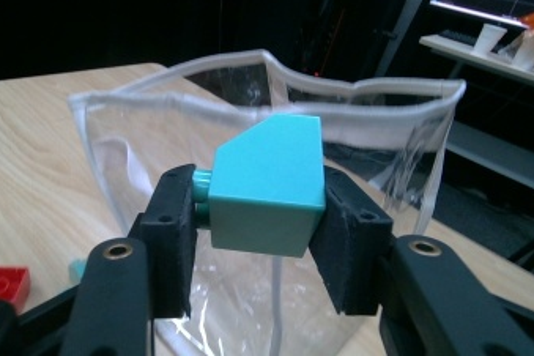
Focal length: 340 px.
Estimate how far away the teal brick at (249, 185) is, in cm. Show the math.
Real span ≈ 3.0 cm
Endpoints: (208, 185), (323, 185)
Span in pixels = 323 - 208 = 115 px
Depth = focal length * real span / span in pixels = 340 * 3.0 / 115 = 8.9 cm
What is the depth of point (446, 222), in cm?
160.5
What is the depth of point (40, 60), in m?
1.320
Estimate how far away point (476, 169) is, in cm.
183.7
